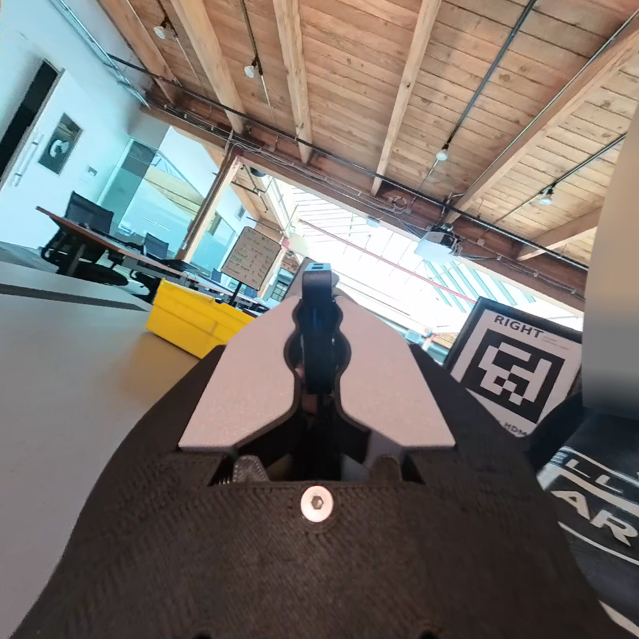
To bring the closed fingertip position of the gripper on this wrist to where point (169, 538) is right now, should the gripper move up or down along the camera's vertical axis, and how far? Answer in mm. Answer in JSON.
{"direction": "down", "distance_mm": 47}

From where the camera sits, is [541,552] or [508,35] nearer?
[541,552]

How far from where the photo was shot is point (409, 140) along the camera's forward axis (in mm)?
3334

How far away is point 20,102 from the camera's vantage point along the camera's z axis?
333.5 centimetres

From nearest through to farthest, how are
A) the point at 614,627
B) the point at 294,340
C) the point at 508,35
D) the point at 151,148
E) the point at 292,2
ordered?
the point at 614,627 < the point at 294,340 < the point at 508,35 < the point at 292,2 < the point at 151,148

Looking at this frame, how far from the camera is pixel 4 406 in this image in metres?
0.20

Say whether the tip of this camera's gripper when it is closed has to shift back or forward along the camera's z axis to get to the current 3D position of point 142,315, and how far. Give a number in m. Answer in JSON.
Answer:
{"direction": "forward", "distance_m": 0.481}

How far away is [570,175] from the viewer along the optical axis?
2.76 metres

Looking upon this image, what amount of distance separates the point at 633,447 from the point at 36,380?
52.1 centimetres

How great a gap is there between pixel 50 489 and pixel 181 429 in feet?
0.55

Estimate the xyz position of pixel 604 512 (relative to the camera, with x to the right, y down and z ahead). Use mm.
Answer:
(220, 149, 207)

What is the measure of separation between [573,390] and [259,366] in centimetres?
70.1

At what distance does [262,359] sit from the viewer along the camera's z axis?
88 mm

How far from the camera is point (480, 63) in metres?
2.25

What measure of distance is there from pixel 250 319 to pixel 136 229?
18.218 ft

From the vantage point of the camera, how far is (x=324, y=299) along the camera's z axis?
12.7 centimetres

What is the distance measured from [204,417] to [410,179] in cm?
466.7

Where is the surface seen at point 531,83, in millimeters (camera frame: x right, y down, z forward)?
(1748, -1948, 2208)

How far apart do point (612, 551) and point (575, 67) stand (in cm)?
321.0

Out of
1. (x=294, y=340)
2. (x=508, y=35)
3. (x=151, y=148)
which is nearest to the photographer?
(x=294, y=340)

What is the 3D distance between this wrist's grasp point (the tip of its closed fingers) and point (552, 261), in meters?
5.27

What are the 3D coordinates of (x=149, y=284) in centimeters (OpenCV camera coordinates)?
(-218.3, -45.1, 344.5)

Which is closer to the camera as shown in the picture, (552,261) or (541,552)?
(541,552)

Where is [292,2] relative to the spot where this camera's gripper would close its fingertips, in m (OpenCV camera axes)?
(-0.240, -2.805, 2.239)

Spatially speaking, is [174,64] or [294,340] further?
[174,64]

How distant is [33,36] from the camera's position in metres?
3.19

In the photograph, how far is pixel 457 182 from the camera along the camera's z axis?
143.09 inches
